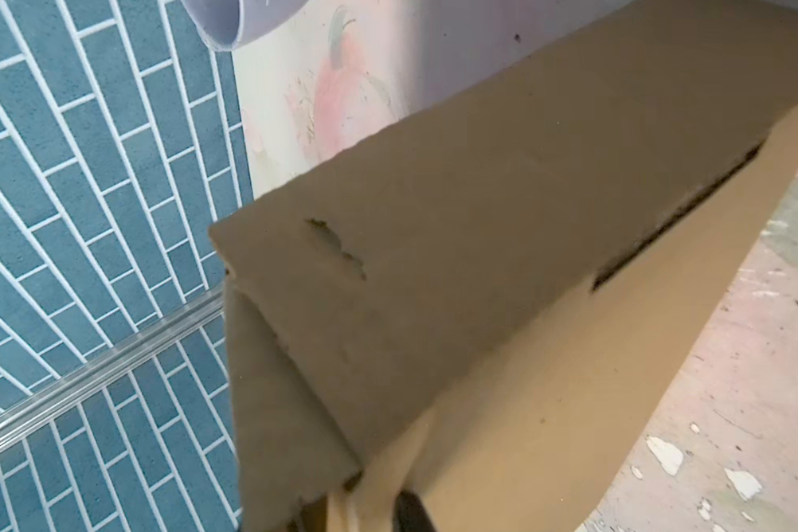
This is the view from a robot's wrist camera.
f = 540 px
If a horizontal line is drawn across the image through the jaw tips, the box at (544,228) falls above it.
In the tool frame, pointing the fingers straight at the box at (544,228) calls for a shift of 39 millimeters to the right and 42 millimeters up.
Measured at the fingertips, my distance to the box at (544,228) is 61 millimeters.
